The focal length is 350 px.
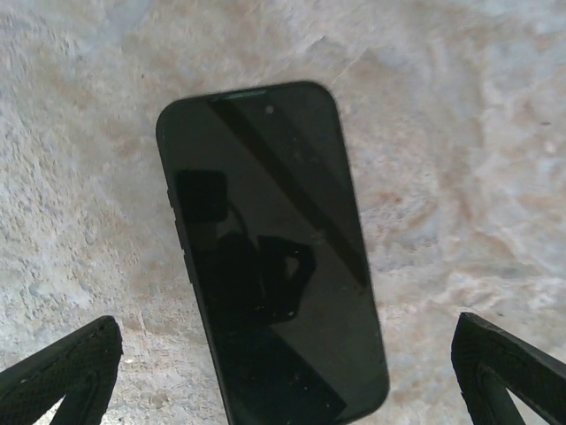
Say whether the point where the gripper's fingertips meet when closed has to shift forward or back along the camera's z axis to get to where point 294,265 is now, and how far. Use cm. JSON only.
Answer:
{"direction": "forward", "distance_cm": 4.9}

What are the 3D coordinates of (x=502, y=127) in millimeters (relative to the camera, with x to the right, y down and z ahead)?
(118, -46, 183)

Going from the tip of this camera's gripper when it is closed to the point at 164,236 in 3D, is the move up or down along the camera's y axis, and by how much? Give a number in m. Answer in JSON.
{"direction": "up", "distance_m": 0.024}

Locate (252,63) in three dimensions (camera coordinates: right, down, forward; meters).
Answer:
(-0.013, -0.064, 0.146)

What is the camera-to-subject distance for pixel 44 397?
67mm

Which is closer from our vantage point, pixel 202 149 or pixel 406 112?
pixel 202 149

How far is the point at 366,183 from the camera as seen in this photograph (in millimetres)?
162

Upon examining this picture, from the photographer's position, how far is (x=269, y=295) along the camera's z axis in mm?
142

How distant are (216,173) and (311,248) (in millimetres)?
49

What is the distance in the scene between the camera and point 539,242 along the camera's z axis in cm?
19.3

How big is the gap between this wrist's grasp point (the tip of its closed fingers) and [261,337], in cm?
5.1

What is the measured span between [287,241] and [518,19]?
174 millimetres

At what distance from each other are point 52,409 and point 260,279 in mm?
92

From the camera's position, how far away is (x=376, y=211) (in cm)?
16.4

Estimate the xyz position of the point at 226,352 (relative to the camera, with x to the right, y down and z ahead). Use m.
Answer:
(-0.022, 0.056, 0.139)

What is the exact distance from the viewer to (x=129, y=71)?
133 mm

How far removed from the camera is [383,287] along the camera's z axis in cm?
16.7

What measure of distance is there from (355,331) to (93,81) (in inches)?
5.82

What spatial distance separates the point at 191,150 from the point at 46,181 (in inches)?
2.14

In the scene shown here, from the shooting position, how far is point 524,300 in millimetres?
191

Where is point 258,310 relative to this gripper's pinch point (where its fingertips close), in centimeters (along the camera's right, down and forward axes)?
(-1.1, 0.6, 4.6)

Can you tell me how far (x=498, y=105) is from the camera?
0.597 feet

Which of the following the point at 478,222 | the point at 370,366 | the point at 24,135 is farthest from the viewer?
the point at 478,222

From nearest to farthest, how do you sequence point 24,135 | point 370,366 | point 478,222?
point 24,135 < point 370,366 < point 478,222

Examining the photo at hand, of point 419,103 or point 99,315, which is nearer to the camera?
point 99,315

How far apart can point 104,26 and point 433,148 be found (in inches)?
6.06

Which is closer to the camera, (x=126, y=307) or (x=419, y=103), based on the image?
(x=126, y=307)
